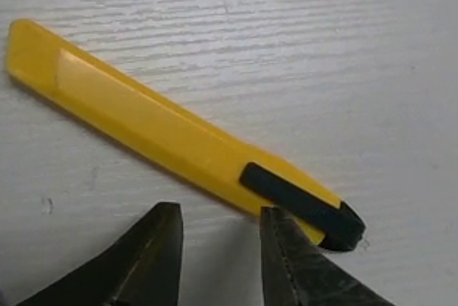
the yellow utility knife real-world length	4 in
